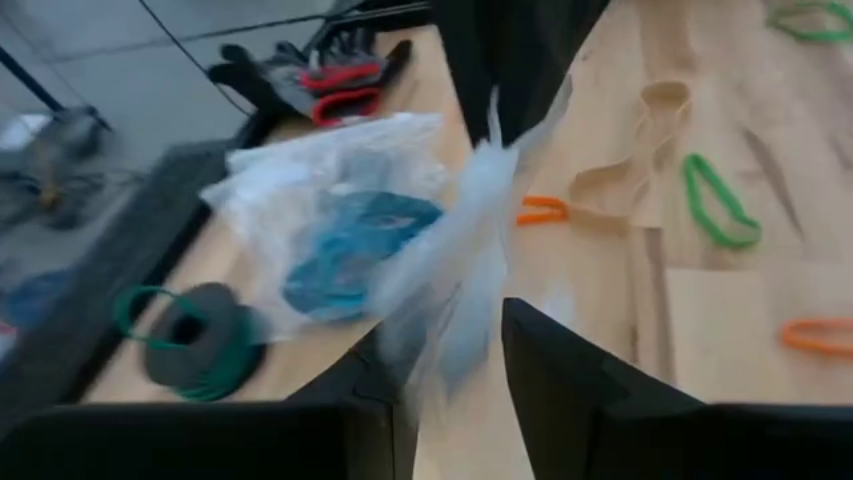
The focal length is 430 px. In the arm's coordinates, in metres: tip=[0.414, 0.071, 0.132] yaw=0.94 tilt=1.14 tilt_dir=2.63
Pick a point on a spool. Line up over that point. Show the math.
Spool: pixel (187, 348)
Where the gripper would land: (520, 476)
Error right in the image ≈ -0.181 m
Error up in the image ≈ 0.070 m
Image right, in the arm's axes = (cos(yaw), sin(yaw)) = (cos(0.94), sin(0.94)) = (0.590, 0.808)
Image up, in the arm's axes = (-sin(yaw), cos(yaw)) = (-0.808, 0.590)
Move = error right × image right + error up × image up = -0.181 × (0.590, 0.808) + 0.070 × (-0.808, 0.590) = (-0.163, -0.105) m
New position = tip + move = (0.414, 0.071) + (-0.163, -0.105) = (0.251, -0.034) m
Distance to move = √((-0.163)² + (-0.105)²) = 0.194 m
Already lined up (within 0.02 m)? 0.194 ≥ 0.02, so no
